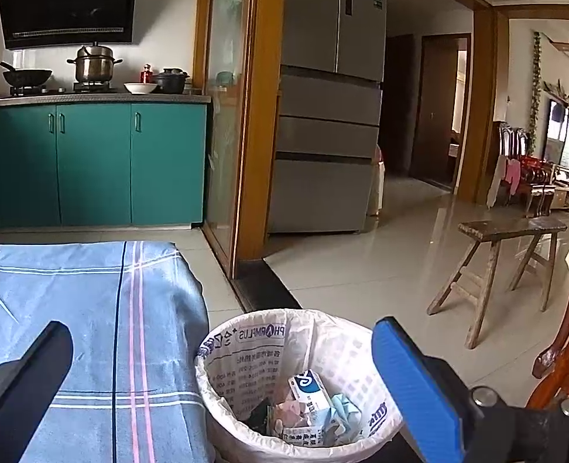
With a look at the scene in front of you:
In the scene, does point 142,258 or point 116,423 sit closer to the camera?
point 116,423

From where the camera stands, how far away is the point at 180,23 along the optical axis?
2.100 meters

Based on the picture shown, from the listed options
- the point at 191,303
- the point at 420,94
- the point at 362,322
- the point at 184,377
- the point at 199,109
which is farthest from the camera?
the point at 420,94

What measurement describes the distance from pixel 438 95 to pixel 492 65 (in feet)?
3.853

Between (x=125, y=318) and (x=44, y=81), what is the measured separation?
6.480ft

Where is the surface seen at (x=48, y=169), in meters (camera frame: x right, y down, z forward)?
(-1.282, -0.343, 1.652)

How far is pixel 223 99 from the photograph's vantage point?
1.731 meters

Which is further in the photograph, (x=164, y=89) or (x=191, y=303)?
(x=164, y=89)

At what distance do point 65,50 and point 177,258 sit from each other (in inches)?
82.25

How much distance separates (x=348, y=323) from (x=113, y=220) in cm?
176.0

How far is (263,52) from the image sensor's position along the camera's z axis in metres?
1.407

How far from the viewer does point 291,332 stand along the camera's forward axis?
1.865 ft

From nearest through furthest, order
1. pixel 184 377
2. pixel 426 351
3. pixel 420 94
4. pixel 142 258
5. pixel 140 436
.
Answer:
pixel 140 436 → pixel 184 377 → pixel 142 258 → pixel 426 351 → pixel 420 94

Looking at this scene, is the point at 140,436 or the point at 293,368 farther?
the point at 293,368

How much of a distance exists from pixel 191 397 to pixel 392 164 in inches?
202.51

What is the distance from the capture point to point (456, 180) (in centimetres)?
416.7

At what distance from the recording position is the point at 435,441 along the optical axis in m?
0.077

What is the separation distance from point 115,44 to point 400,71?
158.76 inches

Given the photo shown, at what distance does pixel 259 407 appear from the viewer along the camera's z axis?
1.627 feet

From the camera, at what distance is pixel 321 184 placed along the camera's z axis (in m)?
2.173

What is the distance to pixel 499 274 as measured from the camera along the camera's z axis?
201.1 centimetres

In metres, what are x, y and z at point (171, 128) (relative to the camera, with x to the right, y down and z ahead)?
(-0.614, -0.573, 1.871)

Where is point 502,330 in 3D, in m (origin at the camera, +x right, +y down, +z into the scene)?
(1.033, 0.456, 1.412)
